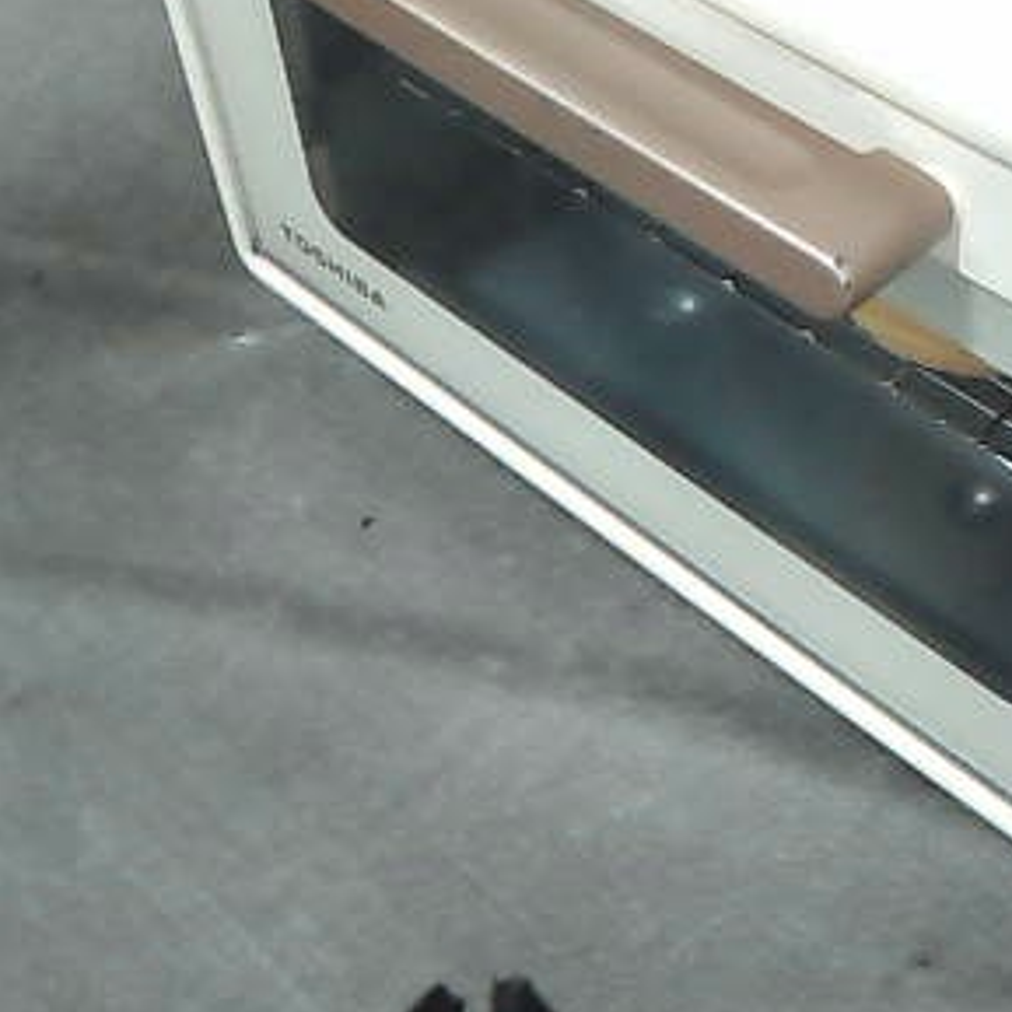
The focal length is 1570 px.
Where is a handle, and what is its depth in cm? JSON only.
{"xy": [817, 222], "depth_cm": 23.8}
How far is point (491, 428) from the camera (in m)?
0.44
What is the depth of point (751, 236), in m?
0.24
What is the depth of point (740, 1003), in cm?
37.3
